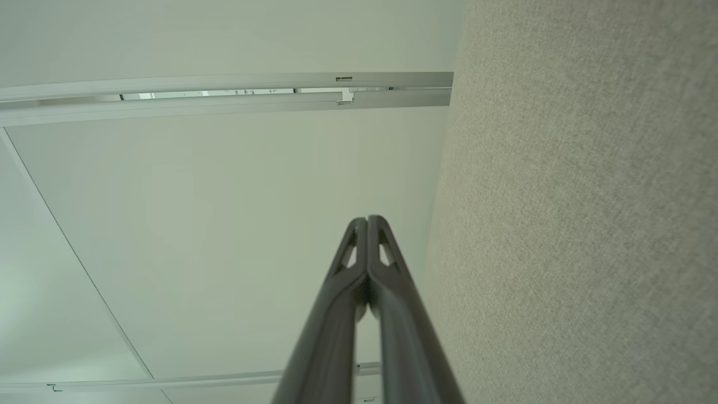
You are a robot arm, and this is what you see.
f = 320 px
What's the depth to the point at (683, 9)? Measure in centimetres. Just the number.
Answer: 11.6
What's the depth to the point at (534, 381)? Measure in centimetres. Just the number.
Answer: 22.1
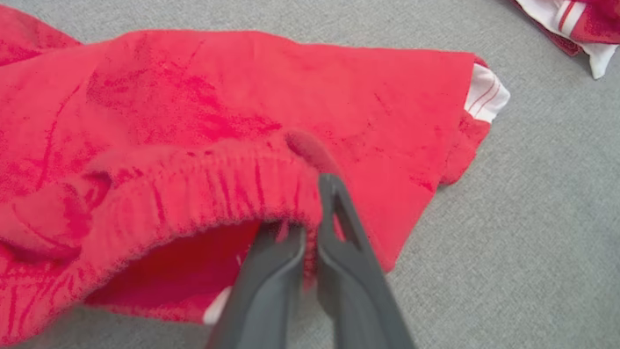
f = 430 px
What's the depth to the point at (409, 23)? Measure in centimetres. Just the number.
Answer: 30.1
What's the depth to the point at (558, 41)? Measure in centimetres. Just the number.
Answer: 33.1
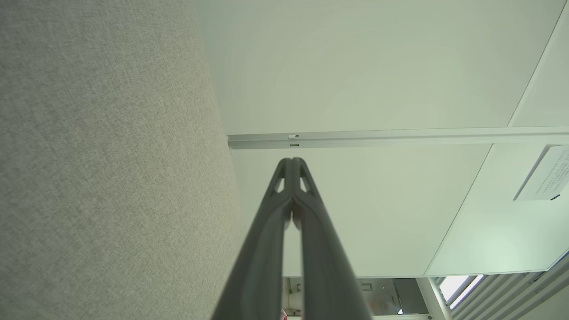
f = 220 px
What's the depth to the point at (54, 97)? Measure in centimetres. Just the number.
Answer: 11.8
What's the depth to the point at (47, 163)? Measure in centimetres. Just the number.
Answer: 11.4
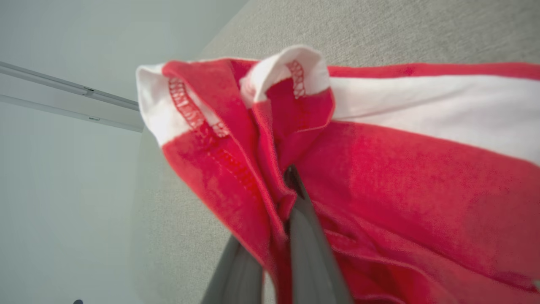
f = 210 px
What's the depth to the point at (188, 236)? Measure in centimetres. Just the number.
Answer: 28.6
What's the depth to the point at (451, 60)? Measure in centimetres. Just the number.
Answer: 10.7
